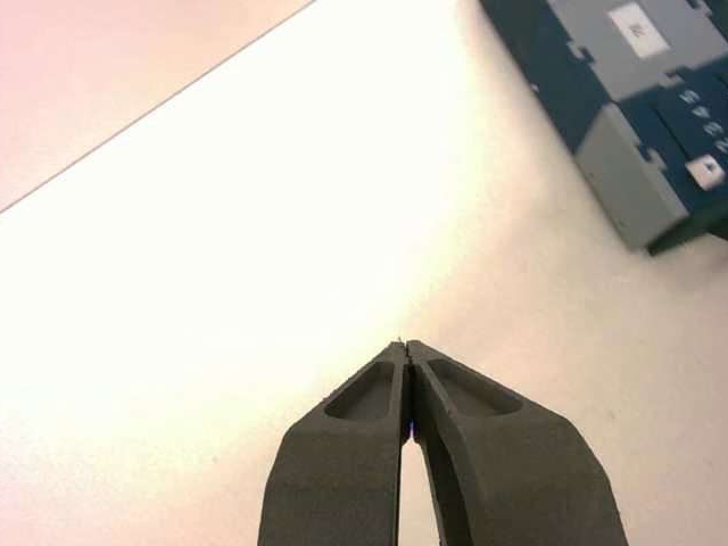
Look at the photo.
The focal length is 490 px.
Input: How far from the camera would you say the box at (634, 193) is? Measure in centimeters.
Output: 37.0 cm.
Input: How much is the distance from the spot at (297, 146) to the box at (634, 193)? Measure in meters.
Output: 0.306 m.
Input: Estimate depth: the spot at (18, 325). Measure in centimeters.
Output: 48.0 cm.
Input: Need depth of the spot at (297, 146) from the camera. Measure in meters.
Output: 0.493 m.
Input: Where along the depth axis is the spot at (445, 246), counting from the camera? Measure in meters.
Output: 0.444 m.
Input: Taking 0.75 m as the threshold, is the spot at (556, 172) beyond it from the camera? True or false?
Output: False.
